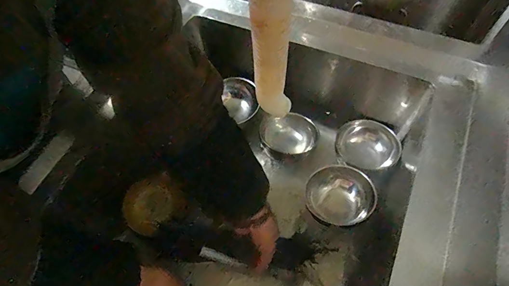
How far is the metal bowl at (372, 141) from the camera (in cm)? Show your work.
Opposite edges: (334, 146), (401, 146)
True size ≈ 12.2 cm
Size in the image = 401 - 334 = 67 px
Focal length ≈ 330 px
Depth = focal length · true size / size in the image = 330 · 12.2 / 67 = 60.1 cm
